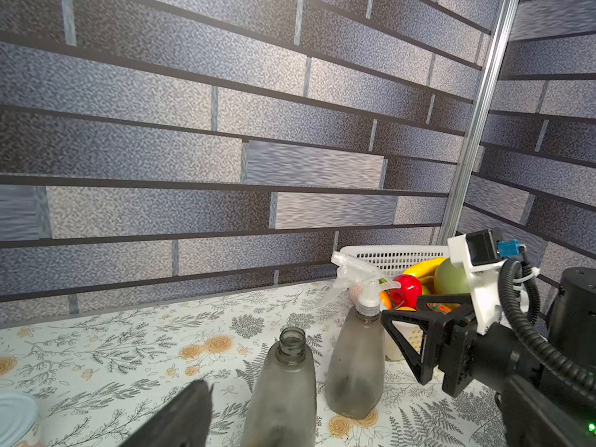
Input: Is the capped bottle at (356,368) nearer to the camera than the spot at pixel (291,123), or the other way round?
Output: Going with the capped bottle at (356,368).
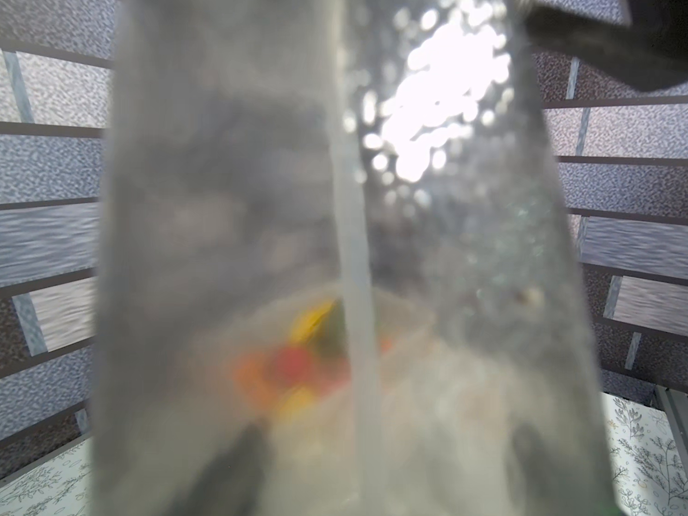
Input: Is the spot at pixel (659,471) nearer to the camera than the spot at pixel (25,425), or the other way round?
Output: Going with the spot at pixel (659,471).
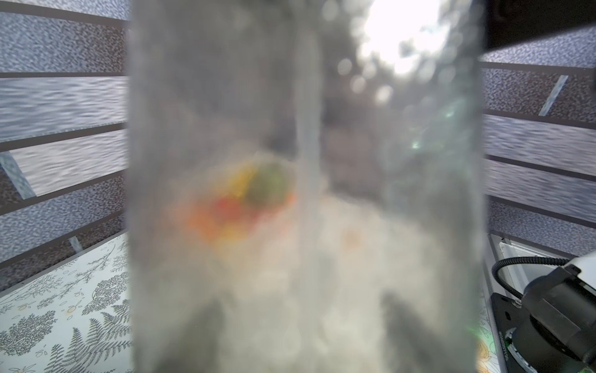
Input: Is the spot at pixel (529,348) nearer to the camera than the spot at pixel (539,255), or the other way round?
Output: Going with the spot at pixel (529,348).
